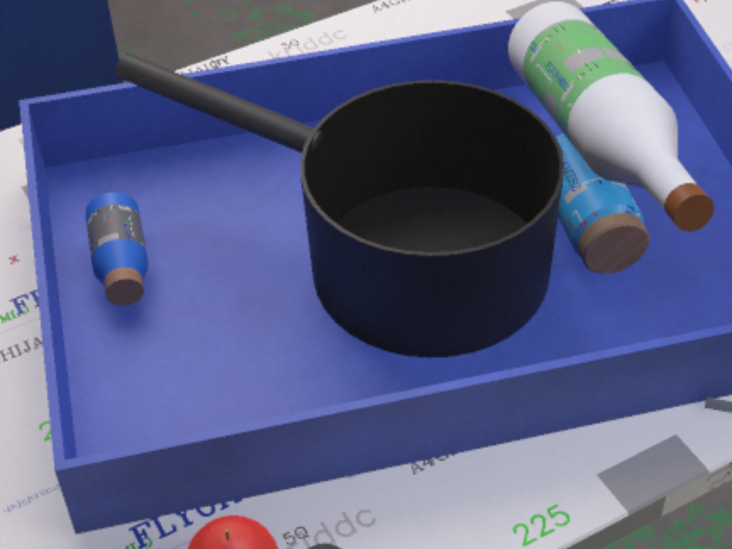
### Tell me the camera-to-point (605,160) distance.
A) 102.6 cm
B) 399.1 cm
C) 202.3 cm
A)

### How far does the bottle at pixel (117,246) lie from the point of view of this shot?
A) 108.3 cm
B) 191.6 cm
A)

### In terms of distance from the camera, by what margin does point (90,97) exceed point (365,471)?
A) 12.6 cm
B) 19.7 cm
B)

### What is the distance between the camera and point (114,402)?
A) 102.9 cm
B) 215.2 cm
A)

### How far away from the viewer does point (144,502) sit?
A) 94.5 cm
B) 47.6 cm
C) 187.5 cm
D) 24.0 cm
A)

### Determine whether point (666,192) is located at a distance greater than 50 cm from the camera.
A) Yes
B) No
A)

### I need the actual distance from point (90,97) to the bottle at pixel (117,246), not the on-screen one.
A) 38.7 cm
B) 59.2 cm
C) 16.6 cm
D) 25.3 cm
C)

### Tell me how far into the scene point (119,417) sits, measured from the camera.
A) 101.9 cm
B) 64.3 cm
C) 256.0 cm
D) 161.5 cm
A)

